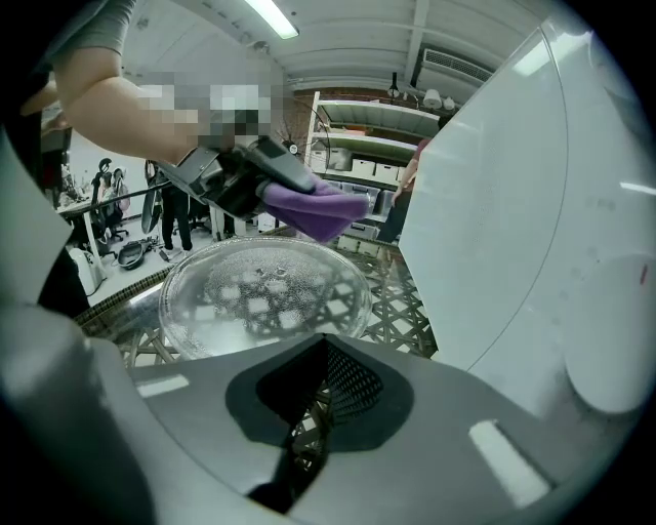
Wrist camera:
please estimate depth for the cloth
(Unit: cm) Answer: Somewhere near 15.8 cm.
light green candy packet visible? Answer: no
